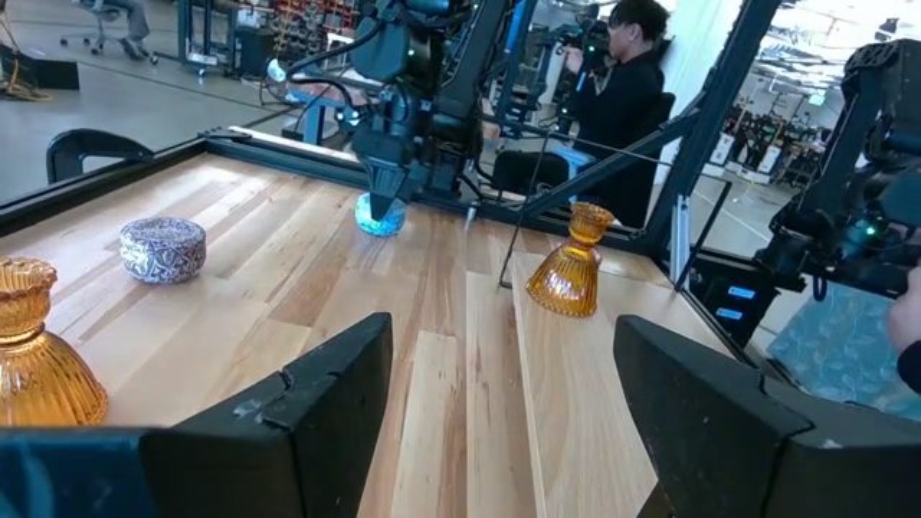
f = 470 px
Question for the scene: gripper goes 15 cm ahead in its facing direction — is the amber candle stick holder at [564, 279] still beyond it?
Yes.
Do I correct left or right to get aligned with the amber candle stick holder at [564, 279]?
Right.
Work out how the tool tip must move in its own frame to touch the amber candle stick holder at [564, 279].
8.9 cm to the right, 11.8 cm down, 33.2 cm forward.
